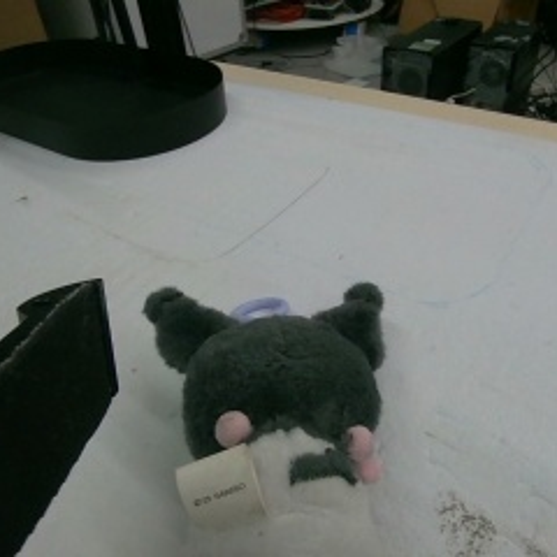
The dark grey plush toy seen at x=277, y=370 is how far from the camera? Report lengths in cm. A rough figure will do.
The dark grey plush toy seen at x=277, y=370 lies at roughly 15 cm from the camera.

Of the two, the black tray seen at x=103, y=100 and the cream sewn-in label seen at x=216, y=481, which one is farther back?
Between the black tray seen at x=103, y=100 and the cream sewn-in label seen at x=216, y=481, the greater distance from the camera belongs to the black tray.

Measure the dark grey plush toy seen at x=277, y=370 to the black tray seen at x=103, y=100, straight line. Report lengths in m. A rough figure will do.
The Euclidean distance from the dark grey plush toy seen at x=277, y=370 to the black tray seen at x=103, y=100 measures 0.42 m.

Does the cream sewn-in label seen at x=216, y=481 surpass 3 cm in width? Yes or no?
No.

